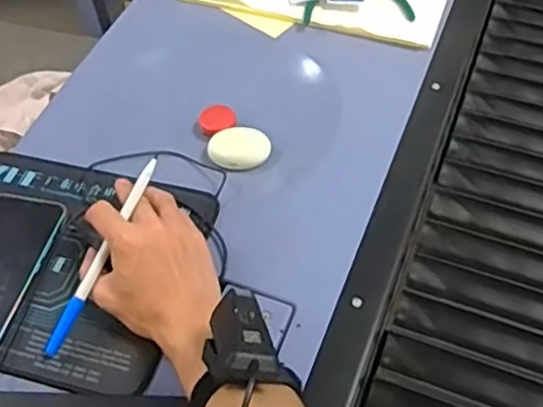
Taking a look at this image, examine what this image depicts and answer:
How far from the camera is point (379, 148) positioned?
25.40 inches

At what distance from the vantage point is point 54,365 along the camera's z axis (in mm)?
514

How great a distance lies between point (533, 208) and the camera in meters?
0.617

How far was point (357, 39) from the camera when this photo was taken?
0.735 metres

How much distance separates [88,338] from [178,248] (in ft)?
0.336

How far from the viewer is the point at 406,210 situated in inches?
23.68

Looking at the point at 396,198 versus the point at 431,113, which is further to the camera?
the point at 431,113

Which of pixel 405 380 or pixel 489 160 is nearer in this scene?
pixel 405 380

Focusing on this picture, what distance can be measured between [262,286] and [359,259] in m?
0.087

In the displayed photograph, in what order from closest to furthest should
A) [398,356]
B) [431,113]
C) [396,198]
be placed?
[398,356] → [396,198] → [431,113]

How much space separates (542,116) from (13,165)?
53.7cm

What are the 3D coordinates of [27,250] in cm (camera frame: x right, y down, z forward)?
(-21.0, 4.0, 56.6)

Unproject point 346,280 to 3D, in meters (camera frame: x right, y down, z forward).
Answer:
(0.063, 0.065, 0.555)

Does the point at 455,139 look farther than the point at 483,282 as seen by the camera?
Yes

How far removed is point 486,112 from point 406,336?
26.6 cm

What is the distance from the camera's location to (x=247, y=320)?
15.76 inches

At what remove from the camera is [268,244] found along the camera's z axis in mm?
587

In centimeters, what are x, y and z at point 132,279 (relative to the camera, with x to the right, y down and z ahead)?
(-10.4, 5.7, 49.6)

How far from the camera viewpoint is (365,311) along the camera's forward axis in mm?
539

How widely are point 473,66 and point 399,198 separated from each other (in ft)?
0.669

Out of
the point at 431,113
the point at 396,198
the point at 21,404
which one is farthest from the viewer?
the point at 431,113

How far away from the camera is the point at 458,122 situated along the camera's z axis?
664 mm

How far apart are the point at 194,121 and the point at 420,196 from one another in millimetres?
251
